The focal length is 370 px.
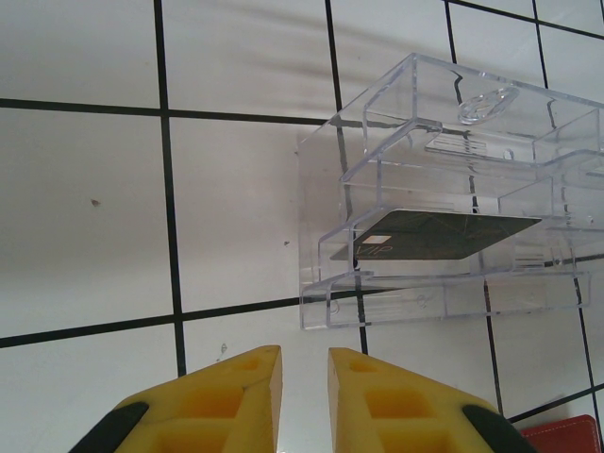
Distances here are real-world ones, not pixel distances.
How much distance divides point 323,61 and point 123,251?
15.5 centimetres

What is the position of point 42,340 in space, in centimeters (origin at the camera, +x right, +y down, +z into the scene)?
(-10.7, 4.6, 15.4)

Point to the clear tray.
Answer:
(377, 122)

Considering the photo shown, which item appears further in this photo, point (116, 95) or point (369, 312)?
point (369, 312)

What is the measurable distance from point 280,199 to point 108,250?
0.088 m

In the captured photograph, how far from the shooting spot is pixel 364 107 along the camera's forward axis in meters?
0.230

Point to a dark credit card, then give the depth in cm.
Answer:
[444,234], 17.0 cm

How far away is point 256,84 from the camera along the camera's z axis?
20.4 cm

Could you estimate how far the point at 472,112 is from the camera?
10.47 inches

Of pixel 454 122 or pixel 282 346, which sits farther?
pixel 454 122

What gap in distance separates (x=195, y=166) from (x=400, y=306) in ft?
0.467

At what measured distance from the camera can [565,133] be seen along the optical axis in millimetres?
307

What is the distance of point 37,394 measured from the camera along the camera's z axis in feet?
0.496

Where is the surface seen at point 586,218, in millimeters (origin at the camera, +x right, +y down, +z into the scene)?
(237, -8, 306)

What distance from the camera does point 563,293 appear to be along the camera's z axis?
285 millimetres

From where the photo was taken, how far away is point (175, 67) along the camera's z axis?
18.8cm

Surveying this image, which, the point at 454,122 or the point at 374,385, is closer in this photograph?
the point at 374,385

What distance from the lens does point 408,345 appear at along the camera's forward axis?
0.224 meters

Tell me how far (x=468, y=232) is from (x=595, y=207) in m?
0.224
